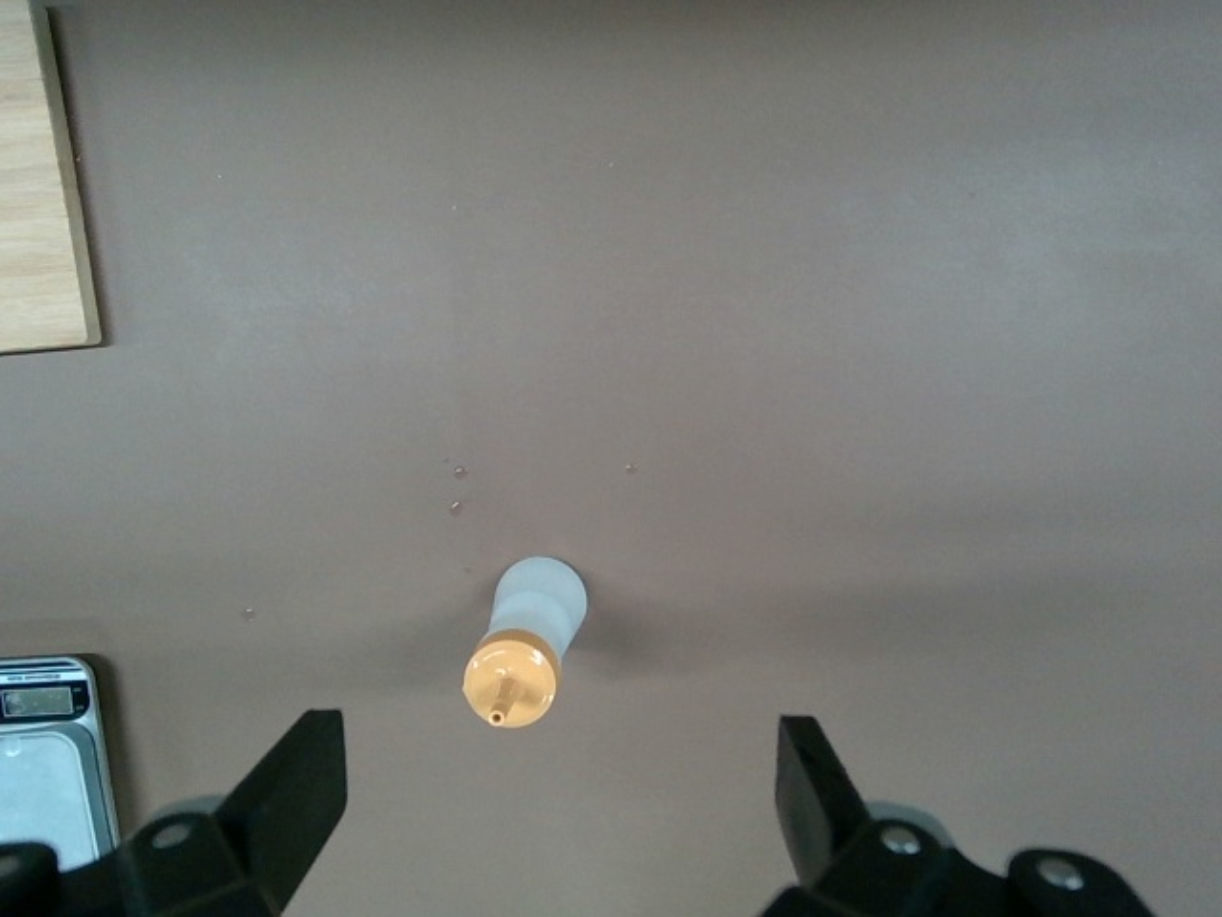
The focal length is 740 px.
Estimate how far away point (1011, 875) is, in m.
0.099
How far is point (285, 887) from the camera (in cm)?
12.2
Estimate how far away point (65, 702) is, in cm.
57.3
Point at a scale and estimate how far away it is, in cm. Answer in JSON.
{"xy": [58, 801], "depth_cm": 56.6}
